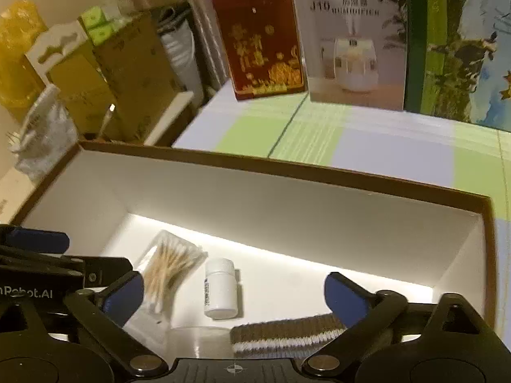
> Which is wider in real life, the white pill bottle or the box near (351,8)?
box
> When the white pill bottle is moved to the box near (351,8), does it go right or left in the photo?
right
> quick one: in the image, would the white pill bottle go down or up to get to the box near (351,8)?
up
